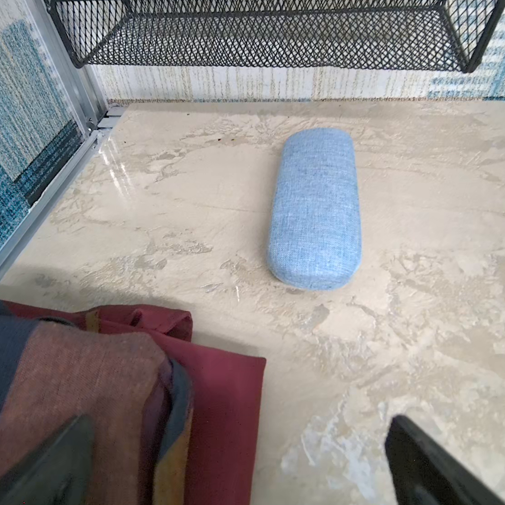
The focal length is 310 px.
The folded patchwork plaid shirt at (6, 372) doesn't move. Which direction in the frame, up or down, does the blue-grey oblong case at (314, 211) have to travel to reach it?
Down
Which side of the folded patchwork plaid shirt at (6, 372) are the jaws on in the picture, left or right?
Right
Look at the folded patchwork plaid shirt at (6, 372): is the blue-grey oblong case at (314, 211) to its left or its right in the photo?
Right
Tell me: is the blue-grey oblong case at (314, 211) closer to or farther from the camera than the folded patchwork plaid shirt at (6, 372)?
Farther
